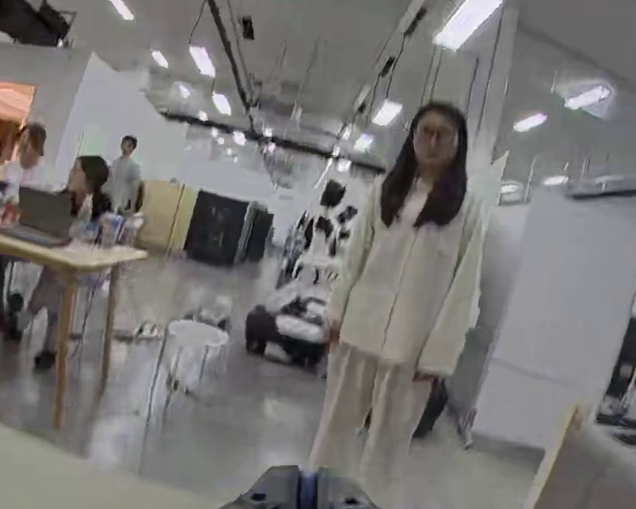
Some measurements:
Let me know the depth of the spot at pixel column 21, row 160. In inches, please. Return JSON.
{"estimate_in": 89.3}
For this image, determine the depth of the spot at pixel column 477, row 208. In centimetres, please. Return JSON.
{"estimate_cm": 135.7}
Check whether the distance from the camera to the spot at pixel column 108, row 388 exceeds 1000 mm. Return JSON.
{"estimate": true}
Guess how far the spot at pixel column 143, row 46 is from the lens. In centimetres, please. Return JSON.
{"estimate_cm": 686.8}
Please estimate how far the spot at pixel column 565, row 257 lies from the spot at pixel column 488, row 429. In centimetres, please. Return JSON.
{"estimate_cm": 127.0}
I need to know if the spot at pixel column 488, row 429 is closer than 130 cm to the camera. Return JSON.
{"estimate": false}
